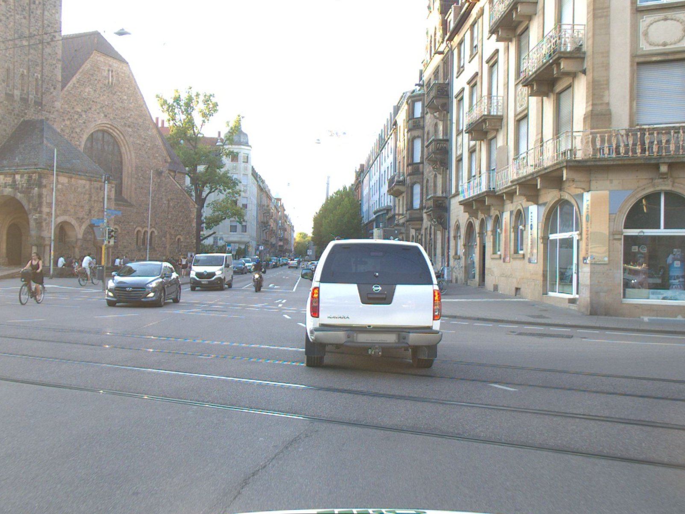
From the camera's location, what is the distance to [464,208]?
3747 centimetres

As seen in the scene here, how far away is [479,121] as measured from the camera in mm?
33777

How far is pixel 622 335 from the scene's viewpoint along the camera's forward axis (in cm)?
1806

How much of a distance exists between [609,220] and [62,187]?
121 ft

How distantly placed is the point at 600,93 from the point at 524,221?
7828mm

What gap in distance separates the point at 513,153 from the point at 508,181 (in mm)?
1442

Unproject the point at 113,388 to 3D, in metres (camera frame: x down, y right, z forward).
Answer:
(1.50, -2.73, 8.24)

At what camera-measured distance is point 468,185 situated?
117 feet

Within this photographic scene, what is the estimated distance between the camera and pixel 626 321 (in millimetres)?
21215

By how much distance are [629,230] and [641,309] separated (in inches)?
93.2

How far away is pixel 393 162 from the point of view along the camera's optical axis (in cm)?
7902

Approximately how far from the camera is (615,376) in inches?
389

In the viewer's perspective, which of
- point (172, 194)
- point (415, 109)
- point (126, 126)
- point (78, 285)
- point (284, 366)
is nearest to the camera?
point (284, 366)

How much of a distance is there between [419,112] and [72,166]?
27.3 metres

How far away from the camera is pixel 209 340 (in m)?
13.2

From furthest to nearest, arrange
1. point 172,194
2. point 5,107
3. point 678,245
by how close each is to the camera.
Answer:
point 172,194 > point 5,107 > point 678,245

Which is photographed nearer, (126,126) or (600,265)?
(600,265)

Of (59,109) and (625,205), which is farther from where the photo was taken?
(59,109)

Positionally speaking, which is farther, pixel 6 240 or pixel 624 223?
pixel 6 240

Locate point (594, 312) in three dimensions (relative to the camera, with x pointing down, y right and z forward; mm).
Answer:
(1681, 8052, 22169)

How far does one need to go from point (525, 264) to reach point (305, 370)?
21158mm

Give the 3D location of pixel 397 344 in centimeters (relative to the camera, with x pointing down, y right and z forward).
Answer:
(106, 69, 876)

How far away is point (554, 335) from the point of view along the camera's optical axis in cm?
1728
